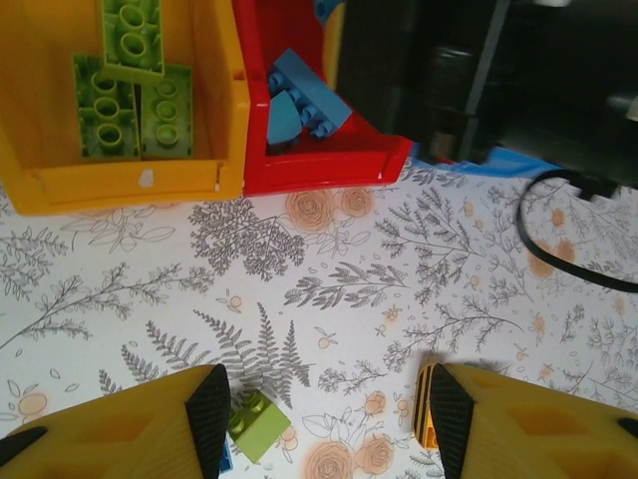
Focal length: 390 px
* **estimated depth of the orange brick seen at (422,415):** 30.4 centimetres
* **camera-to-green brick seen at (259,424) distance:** 23.4 centimetres
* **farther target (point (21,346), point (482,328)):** point (482,328)
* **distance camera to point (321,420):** 28.3 centimetres
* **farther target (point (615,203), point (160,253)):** point (615,203)
